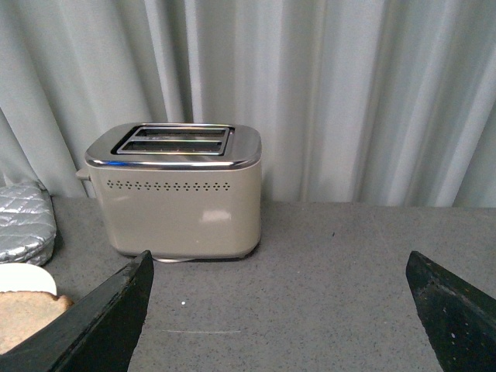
In the image, going from the toaster to the bread, is the direction up or down?
down
Without touching the camera, which way should the bread be moved sideways so that it's centred horizontally in the frame?
right
For the toaster to end up at the bread, does it shift right or left?
left
Moving the gripper 20 centimetres ahead, are its fingertips left short of the toaster? Yes or no?
yes
